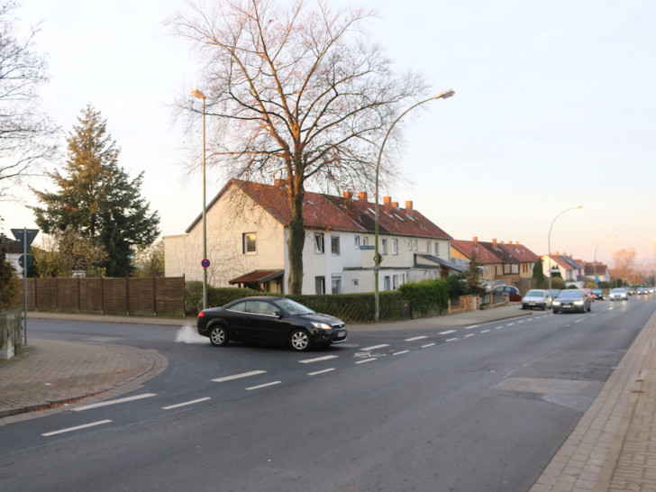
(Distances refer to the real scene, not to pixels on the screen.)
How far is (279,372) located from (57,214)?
40.1 m

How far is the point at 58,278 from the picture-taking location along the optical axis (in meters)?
32.8

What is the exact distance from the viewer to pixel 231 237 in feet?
113

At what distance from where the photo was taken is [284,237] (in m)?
32.1

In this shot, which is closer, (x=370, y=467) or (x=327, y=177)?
(x=370, y=467)

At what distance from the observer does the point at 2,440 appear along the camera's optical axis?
6.64m

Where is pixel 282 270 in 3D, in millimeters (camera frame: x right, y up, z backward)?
(-2636, -1436, -31750)

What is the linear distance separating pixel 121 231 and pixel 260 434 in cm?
4206

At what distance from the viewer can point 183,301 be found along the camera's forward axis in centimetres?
2750

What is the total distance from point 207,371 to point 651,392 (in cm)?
826

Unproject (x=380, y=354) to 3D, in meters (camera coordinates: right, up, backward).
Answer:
(1.36, -2.80, -14.12)

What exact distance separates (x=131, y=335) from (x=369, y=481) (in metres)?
16.6

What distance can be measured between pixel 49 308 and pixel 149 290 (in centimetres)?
879

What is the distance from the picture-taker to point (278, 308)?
1505 cm

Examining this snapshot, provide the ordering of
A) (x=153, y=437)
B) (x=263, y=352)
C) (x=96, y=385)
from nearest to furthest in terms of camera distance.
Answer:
1. (x=153, y=437)
2. (x=96, y=385)
3. (x=263, y=352)

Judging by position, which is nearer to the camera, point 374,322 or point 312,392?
point 312,392

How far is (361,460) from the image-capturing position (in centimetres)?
562

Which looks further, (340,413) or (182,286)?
(182,286)

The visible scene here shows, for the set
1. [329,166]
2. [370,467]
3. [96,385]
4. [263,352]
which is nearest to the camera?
[370,467]

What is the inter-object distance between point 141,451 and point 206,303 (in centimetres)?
1920

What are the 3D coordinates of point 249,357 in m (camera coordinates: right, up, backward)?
(-1.97, -2.78, -13.68)

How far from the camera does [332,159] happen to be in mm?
23391

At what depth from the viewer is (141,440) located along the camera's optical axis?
21.3ft
